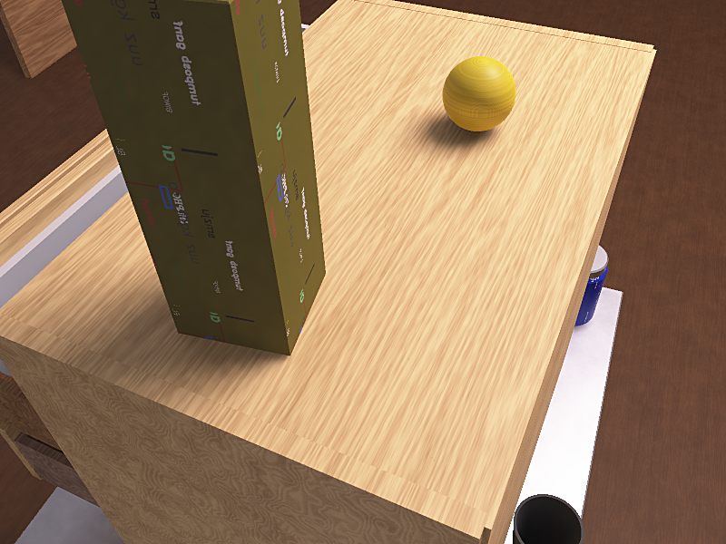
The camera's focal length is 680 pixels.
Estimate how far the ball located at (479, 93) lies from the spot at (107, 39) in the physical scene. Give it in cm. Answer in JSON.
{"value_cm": 30.3}
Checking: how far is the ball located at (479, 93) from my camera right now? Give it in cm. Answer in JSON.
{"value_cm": 50.7}
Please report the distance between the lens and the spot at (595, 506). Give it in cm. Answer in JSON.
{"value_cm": 156.9}
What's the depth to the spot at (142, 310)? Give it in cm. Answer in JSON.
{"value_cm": 42.5}
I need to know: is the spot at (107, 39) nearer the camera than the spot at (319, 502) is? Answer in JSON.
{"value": true}
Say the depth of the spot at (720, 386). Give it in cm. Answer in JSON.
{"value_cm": 178.6}
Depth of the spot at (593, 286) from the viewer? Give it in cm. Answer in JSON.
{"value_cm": 92.9}
